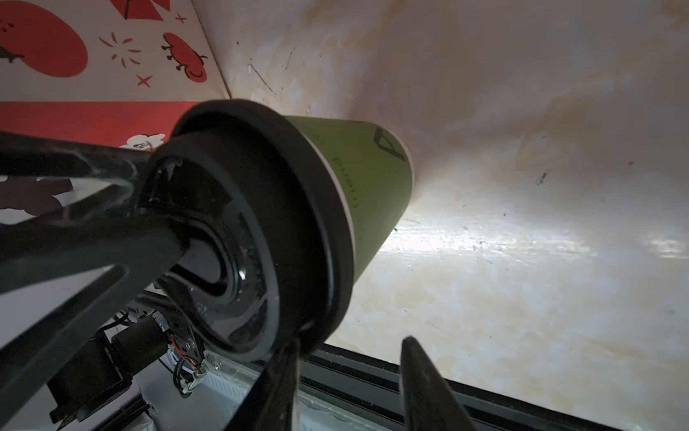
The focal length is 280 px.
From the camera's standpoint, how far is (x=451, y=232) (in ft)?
0.557

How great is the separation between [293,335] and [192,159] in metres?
0.056

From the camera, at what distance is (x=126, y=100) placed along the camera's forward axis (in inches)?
6.93

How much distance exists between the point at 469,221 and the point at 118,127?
9.51 inches

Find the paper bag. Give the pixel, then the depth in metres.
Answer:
(70, 68), 0.155 metres

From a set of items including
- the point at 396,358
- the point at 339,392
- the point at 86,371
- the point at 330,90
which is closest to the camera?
the point at 330,90

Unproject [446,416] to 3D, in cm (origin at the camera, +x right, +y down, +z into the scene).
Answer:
(2.3, 4.2, 6.4)

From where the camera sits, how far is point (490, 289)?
0.168 meters

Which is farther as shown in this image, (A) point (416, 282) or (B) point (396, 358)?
(B) point (396, 358)

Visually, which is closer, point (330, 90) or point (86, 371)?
point (330, 90)

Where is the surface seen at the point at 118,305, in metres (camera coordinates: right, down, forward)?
(-0.069, 0.026, 0.087)

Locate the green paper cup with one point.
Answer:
[364, 176]

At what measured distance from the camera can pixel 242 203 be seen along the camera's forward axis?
70 mm

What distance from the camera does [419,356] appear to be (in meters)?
0.084

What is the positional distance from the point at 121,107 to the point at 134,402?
0.796m

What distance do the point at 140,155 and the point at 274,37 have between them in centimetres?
13.9

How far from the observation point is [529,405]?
0.179 metres

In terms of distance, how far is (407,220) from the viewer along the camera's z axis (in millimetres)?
183

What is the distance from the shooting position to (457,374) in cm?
20.0
